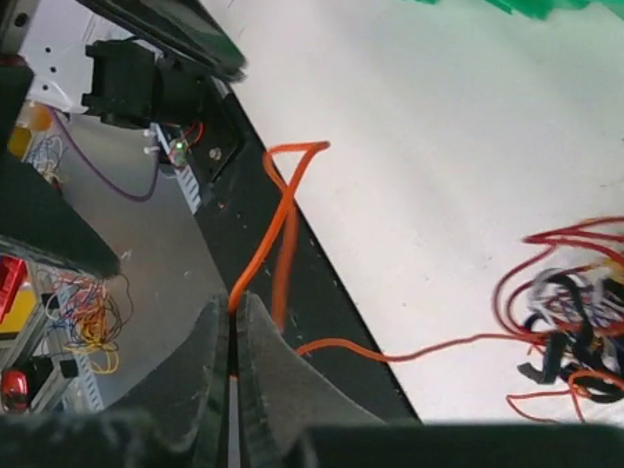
Please tell me the depth of the spot at pixel [202, 355] as seen from the camera.
A) 10 cm
B) 5 cm

A

the depth at the spot at pixel [529, 171]?
A) 42 cm
B) 90 cm
C) 61 cm

A

Camera-to-spot at pixel [205, 106] range?
A) 133 cm
B) 65 cm
C) 93 cm

B

For the spot at pixel [57, 406] and the spot at pixel [489, 8], how much farther from the camera is the first?
A) 22 cm
B) 46 cm

B

I want to know how far the spot at pixel [476, 138] is from the camera.
A) 25 cm
B) 45 cm

B

The spot at pixel [372, 210] is how far from the camera?
A) 100 cm
B) 51 cm

B

